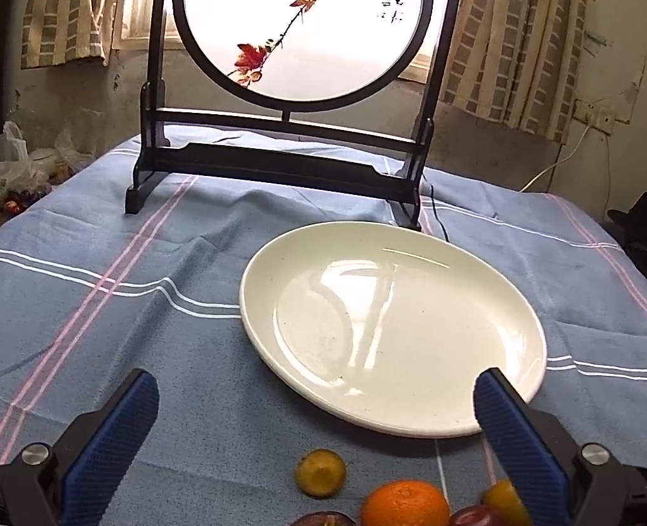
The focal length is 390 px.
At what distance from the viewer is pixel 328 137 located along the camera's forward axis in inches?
17.80

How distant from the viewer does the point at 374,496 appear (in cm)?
16.9

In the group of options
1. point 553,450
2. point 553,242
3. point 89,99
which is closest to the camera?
point 553,450

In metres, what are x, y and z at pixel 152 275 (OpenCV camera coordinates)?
(-0.151, 0.011, 0.319)

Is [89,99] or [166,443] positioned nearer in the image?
[166,443]

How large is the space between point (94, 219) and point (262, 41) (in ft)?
0.91

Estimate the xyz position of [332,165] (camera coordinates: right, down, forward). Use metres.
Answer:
(0.011, -0.123, 0.479)

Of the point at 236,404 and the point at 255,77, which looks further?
the point at 255,77

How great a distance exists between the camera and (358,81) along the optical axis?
16.72 inches

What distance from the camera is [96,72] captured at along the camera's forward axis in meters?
1.02

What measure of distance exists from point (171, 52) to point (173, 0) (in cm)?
82.5

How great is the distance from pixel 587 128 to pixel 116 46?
61.97 inches

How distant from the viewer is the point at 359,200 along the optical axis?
542 mm

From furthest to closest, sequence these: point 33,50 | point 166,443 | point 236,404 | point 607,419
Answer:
point 33,50
point 607,419
point 236,404
point 166,443

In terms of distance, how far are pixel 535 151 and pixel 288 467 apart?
1235 millimetres

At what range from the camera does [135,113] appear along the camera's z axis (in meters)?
1.11

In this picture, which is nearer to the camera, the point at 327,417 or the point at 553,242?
the point at 327,417

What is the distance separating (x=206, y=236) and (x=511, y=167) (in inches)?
42.93

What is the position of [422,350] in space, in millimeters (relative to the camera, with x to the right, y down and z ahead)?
(79, 70, 298)

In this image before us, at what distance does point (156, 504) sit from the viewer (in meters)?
0.16

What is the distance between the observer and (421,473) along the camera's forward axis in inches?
8.29

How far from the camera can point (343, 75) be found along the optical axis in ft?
1.38

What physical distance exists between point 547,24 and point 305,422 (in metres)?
1.11
